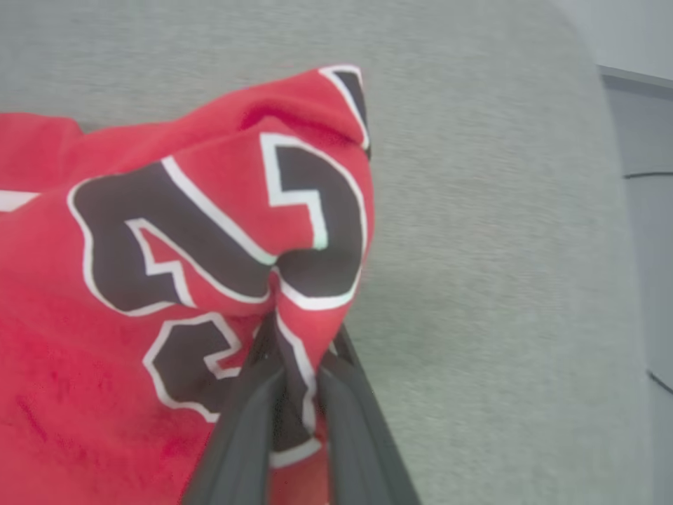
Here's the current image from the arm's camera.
Prompt: What is the depth value of the surface at x=80, y=22? Give it in cm. Don't use digits.
Response: twenty centimetres

Prompt: From the camera, how far is the surface at x=566, y=137? Give it in cm. Don't use digits.
Response: twenty-seven centimetres

Prompt: From where this photo was taken, how far away is the surface at x=422, y=414? Give it in cm. Don't use digits.
Response: nineteen centimetres

Prompt: What's the length of the vector from the surface at x=80, y=22 to the surface at x=422, y=414? Give it in cm. Don't use digits.
Response: thirty-one centimetres

Prompt: Could you tell me how far apart the surface at x=517, y=455 and the surface at x=13, y=150 really are? Give it in cm. Don't use digits.
Response: thirty-one centimetres

Prompt: Depth order question: does the surface at x=13, y=150 come after the surface at x=401, y=166 going away from the camera? True or false?
Response: false

Prompt: Where along the depth axis is the surface at x=1, y=21, counting from the camera? Give it in cm. Don't use digits.
Response: nineteen centimetres

Prompt: how about the surface at x=517, y=455, is it farther than 10 centimetres from the camera
True or false?
Response: true

